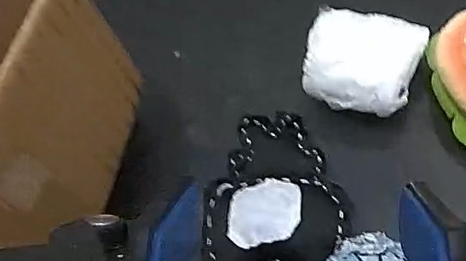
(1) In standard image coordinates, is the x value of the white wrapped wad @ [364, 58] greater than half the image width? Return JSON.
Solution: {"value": "yes"}
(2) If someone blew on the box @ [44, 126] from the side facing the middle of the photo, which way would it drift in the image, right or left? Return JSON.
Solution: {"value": "left"}
